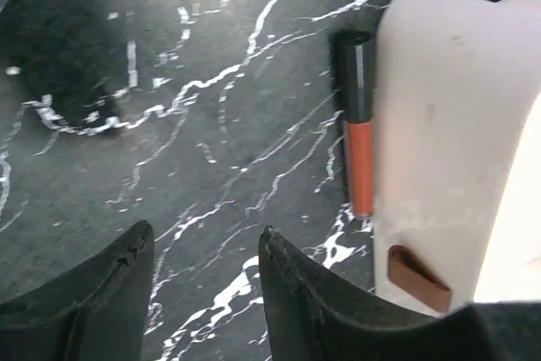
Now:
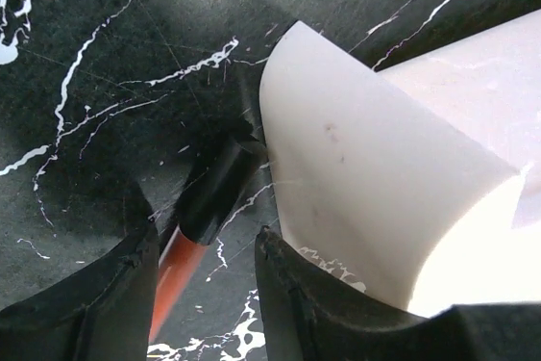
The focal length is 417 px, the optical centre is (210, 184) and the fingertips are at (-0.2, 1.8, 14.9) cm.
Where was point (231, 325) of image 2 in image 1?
[324, 237]
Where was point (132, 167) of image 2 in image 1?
[288, 85]
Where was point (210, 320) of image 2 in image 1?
[310, 230]
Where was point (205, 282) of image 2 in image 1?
[314, 193]
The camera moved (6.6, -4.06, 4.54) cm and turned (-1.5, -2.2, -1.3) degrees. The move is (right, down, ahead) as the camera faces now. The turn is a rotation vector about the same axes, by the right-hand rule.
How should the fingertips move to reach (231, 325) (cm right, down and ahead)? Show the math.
Match in image 1: (324, 237)
Lens distortion: small
Corrected for the turn = (324, 237) rotated by (1.5, 2.2, 1.3) degrees = (340, 229)
Shift in x = 340 - 231 = 109 px
Pixels from centre = 340 - 210 = 130 px
Depth = (focal length * move right - pixels from centre * move ahead) / shift = (417 * 6.6 - 130 * 4.54) / 109 = (2752.2 - 590.2) / 109 = 2162 / 109 = 19.8 cm
Right of the camera = (x - centre x) * depth / focal length = (231 - 210) * 19.8 / 417 = 1.0 cm
Down from the camera = (y - centre y) * depth / focal length = (325 - 184) * 19.8 / 417 = 6.7 cm
Offset = (right, down, depth) - fingertips = (1.0, 6.7, 19.8) - (-0.2, 1.8, 14.9) = (1.2, 4.9, 4.9) cm
Between the fingers? no
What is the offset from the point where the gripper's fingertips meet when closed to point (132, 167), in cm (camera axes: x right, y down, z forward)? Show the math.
Match in image 1: (288, 85)
Lens distortion: small
Corrected for the turn = (288, 85) rotated by (1.5, 2.2, 1.3) degrees = (308, 75)
Shift in x = 308 - 132 = 176 px
Pixels from centre = 308 - 210 = 98 px
Depth = (focal length * move right - pixels from centre * move ahead) / shift = (417 * 6.6 - 98 * 4.54) / 176 = (2752.2 - 444.92) / 176 = 2307.28 / 176 = 13.1 cm
Right of the camera = (x - centre x) * depth / focal length = (132 - 210) * 13.1 / 417 = -2.5 cm
Down from the camera = (y - centre y) * depth / focal length = (167 - 184) * 13.1 / 417 = -0.5 cm
Offset = (right, down, depth) - fingertips = (-2.5, -0.5, 13.1) - (-0.2, 1.8, 14.9) = (-2.3, -2.3, -1.8) cm
Between the fingers? no
